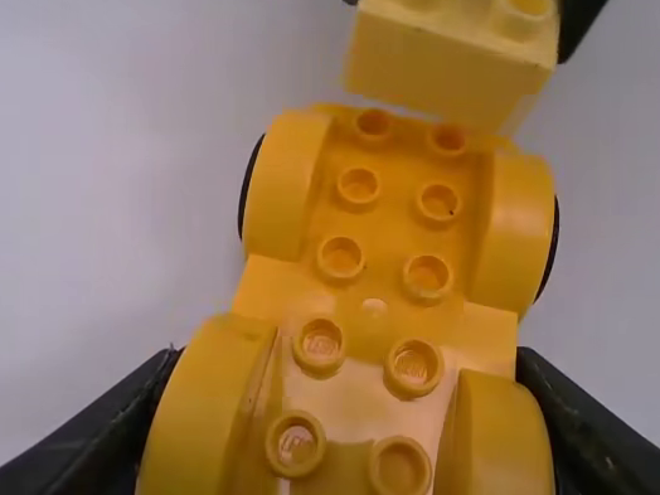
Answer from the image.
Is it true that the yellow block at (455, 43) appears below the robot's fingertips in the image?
no
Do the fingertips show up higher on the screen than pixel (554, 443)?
yes
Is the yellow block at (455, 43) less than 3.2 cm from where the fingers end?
no
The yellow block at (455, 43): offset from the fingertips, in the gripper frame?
right by 1.8 cm, up by 6.1 cm, forward by 0.7 cm
